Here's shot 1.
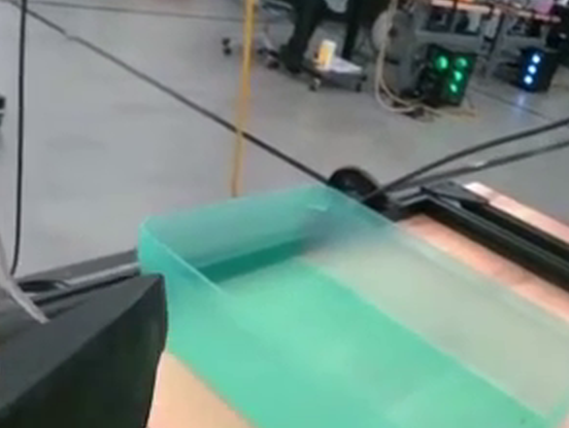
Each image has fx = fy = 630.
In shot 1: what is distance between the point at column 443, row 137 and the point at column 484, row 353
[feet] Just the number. 12.9
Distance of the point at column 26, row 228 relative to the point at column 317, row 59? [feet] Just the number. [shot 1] 10.3
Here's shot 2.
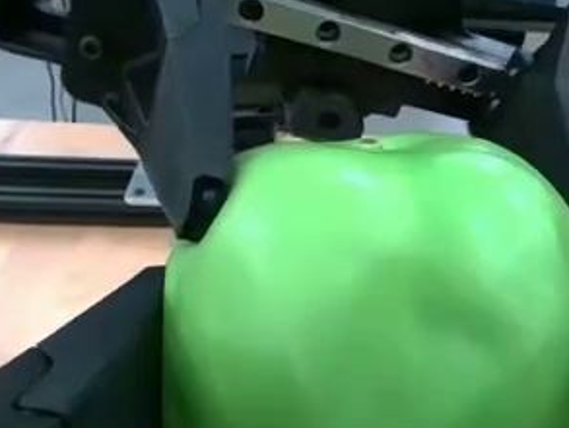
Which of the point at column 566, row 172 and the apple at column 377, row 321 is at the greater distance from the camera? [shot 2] point at column 566, row 172
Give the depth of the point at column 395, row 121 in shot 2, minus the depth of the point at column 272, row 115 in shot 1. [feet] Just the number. -12.0
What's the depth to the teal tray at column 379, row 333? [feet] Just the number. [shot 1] 1.5
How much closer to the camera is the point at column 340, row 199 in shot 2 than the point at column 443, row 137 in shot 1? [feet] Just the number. 13.6
